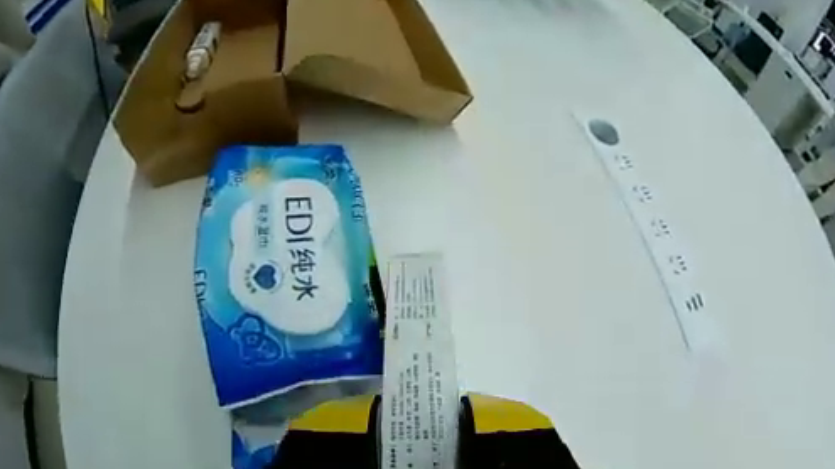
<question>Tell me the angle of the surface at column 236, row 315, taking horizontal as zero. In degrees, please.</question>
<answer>9</answer>
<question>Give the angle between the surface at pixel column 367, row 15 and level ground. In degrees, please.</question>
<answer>31</answer>
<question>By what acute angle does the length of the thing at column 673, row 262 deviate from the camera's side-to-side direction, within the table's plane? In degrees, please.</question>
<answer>76</answer>
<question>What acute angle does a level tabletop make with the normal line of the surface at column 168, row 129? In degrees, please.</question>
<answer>1</answer>
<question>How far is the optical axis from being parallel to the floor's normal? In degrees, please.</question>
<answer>29</answer>
